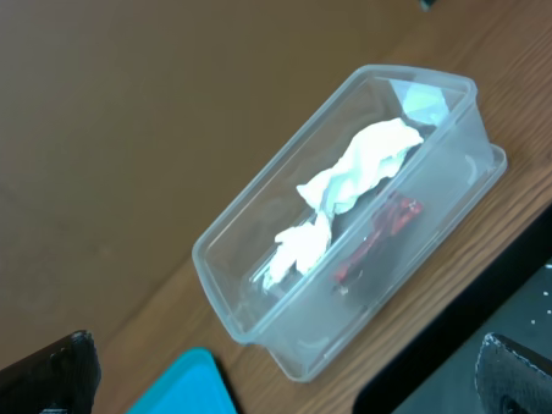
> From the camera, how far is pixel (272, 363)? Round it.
Along the camera's viewing axis, pixel (272, 363) is 44 centimetres out.
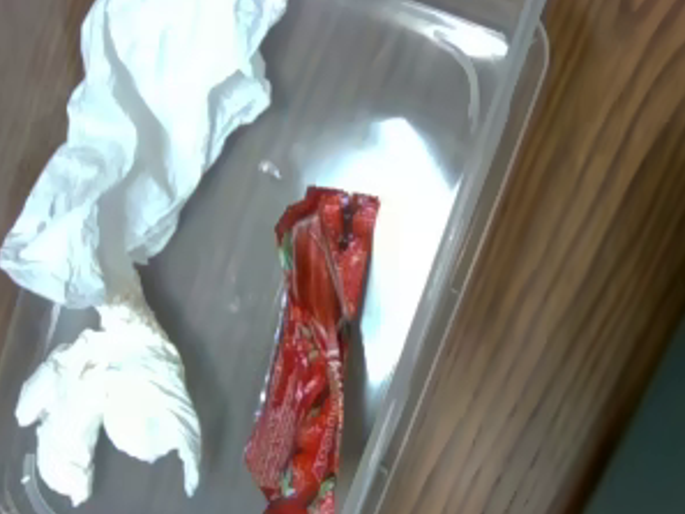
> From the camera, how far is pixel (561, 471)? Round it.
Along the camera's viewing axis, pixel (561, 471) is 31 centimetres out.
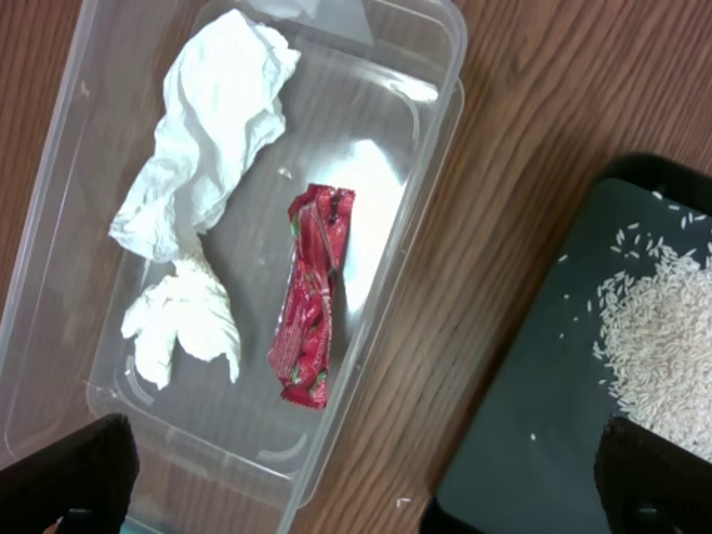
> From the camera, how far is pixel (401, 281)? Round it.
Along the camera's viewing axis, pixel (401, 281) is 32 centimetres out.
